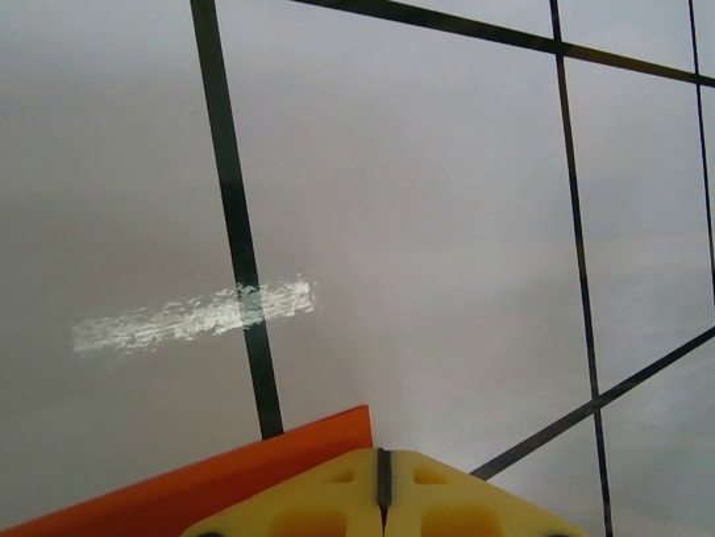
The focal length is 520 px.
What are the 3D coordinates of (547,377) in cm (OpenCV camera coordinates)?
(4.9, 2.8, 13.1)

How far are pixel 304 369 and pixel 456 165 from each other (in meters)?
0.056

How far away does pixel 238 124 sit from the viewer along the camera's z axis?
84 millimetres

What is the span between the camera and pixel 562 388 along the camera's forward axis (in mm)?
136

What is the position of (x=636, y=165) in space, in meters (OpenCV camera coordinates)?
(0.091, -0.034, 0.166)

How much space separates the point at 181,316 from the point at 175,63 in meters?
0.037

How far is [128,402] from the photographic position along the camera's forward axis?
7.2 cm

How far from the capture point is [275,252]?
8.7 cm

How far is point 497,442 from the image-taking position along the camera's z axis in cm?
11.8

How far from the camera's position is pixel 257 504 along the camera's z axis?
7.0 centimetres

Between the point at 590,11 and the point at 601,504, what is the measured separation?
0.474ft

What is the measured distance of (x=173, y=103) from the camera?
0.078m

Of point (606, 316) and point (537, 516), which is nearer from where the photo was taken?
point (537, 516)

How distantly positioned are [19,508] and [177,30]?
0.068 m

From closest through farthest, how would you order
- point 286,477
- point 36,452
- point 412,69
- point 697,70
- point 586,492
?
point 36,452, point 286,477, point 412,69, point 586,492, point 697,70

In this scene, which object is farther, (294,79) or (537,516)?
(294,79)

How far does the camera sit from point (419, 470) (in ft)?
0.265

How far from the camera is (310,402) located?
89 mm

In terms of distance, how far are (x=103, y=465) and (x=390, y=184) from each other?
0.221ft

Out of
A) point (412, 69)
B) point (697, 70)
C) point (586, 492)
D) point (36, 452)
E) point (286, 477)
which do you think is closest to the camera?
point (36, 452)

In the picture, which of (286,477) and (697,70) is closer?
(286,477)

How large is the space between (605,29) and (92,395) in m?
0.167

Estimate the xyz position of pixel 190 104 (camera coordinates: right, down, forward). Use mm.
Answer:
(-25, -25, 80)
